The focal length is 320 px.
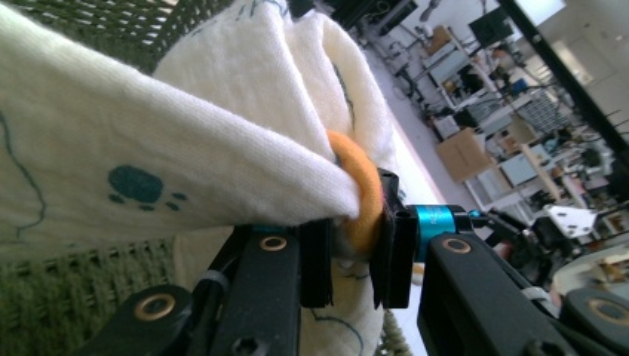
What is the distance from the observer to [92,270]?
179 mm

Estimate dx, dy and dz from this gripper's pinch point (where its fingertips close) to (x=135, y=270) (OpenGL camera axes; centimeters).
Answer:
(-11.8, -4.9, -8.0)

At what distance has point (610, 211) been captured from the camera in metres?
4.11

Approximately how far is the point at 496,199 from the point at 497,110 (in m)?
1.02

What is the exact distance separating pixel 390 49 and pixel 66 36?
401.3 cm

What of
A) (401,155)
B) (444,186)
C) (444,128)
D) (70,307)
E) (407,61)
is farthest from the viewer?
(407,61)

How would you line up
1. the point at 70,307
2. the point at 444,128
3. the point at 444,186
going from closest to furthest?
the point at 70,307 < the point at 444,186 < the point at 444,128

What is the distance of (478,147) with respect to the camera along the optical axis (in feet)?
10.06

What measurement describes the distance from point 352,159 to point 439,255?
33 mm

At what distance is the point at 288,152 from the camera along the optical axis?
0.244 feet

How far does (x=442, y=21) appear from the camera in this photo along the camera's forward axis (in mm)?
3619

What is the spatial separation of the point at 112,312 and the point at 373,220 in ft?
0.56

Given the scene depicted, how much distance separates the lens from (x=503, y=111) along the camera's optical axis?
3.63 metres

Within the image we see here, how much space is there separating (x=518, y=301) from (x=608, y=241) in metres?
5.83

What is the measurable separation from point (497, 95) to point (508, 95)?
155mm

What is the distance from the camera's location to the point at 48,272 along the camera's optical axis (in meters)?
0.17

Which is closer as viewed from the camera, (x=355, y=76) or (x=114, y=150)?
(x=114, y=150)

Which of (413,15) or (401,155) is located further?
(413,15)

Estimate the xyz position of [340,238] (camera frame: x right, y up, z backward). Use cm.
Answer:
(0.7, -1.7, -8.9)

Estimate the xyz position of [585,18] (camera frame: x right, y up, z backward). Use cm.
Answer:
(334.3, 197.4, -395.7)

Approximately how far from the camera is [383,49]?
3776 mm

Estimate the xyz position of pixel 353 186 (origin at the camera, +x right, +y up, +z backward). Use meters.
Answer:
(0.010, -0.002, -0.085)

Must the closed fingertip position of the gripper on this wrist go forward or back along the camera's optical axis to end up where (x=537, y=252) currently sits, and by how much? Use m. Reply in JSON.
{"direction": "forward", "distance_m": 0.355}

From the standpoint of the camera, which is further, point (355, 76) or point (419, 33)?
point (419, 33)

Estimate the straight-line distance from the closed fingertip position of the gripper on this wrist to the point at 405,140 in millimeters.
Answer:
640

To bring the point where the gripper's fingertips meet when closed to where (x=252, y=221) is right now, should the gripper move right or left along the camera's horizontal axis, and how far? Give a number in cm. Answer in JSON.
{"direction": "left", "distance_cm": 2.5}

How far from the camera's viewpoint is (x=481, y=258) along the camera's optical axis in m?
0.07
